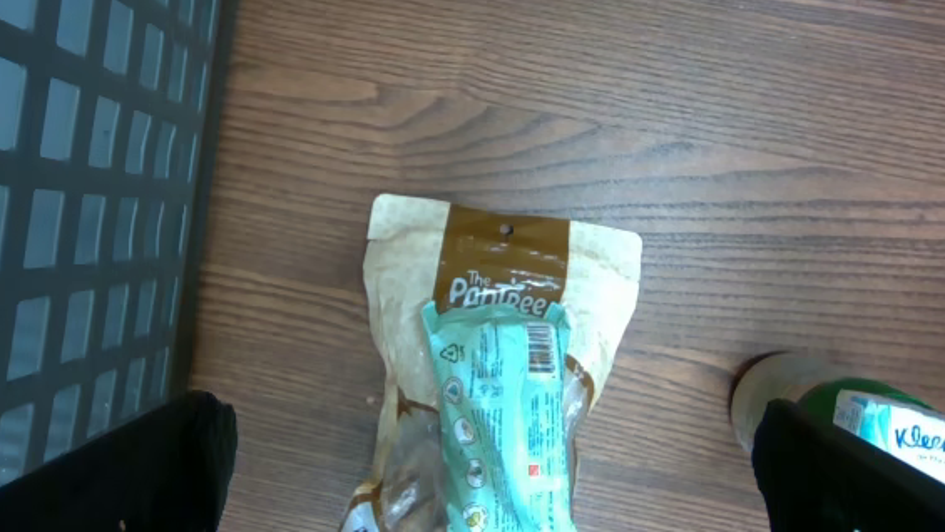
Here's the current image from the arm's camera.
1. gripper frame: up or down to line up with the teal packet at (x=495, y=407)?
down
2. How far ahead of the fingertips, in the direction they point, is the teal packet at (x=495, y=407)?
12.8 centimeters
